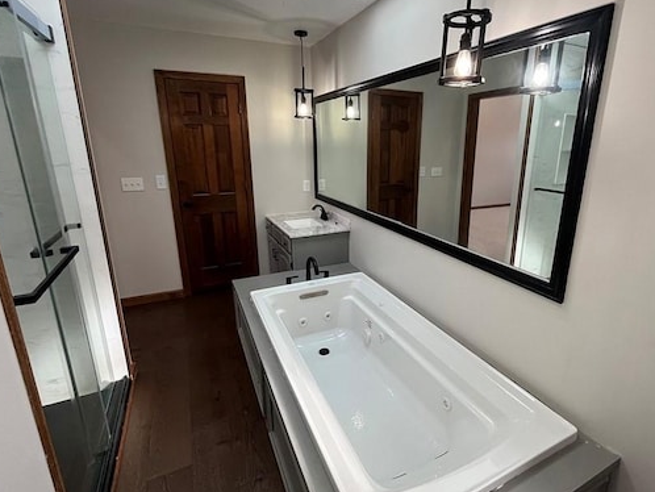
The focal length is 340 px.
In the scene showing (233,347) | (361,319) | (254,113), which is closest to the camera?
(361,319)

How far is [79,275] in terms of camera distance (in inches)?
74.1

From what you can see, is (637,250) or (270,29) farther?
(270,29)

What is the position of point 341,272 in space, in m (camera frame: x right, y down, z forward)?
(0.13, 0.21, 2.72)

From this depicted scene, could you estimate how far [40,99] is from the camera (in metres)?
1.66

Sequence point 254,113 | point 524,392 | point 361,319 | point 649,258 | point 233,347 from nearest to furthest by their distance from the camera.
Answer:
point 649,258 → point 524,392 → point 361,319 → point 233,347 → point 254,113

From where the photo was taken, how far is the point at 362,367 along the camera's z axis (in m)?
2.08

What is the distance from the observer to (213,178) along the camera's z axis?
3322mm

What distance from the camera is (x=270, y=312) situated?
6.64ft

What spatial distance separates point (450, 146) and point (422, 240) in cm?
56

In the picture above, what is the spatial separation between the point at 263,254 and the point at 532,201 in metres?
2.85

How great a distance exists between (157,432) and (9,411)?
3.94 ft

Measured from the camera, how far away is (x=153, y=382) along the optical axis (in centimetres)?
239

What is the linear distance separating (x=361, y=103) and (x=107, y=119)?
207 centimetres

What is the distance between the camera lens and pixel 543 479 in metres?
1.06

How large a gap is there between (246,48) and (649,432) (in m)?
3.61

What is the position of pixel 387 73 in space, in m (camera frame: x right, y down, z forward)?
(0.39, -1.11, 2.12)

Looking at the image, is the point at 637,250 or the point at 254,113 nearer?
the point at 637,250

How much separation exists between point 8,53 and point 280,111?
2154 mm

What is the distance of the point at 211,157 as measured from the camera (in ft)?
10.7

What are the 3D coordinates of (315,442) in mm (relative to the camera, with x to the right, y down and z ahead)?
(-34, 672, 1213)

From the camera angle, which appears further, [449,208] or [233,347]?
[233,347]

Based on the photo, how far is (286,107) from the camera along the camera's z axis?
3347 millimetres
